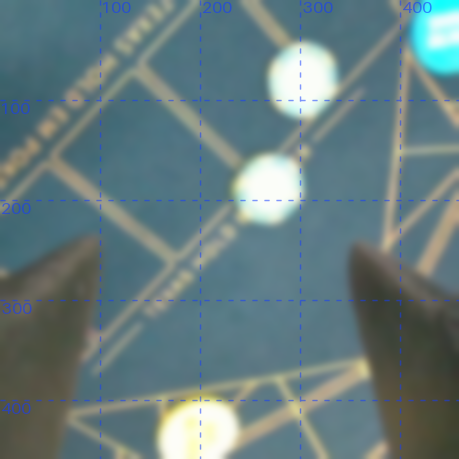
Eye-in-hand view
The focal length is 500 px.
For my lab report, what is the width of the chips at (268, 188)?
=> Around 4.2 centimetres across.
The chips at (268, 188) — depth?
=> 27.3 centimetres.
